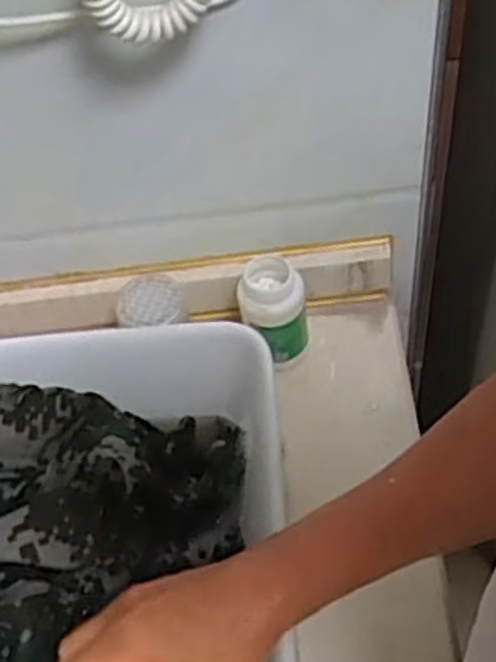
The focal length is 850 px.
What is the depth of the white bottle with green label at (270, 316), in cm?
72.1
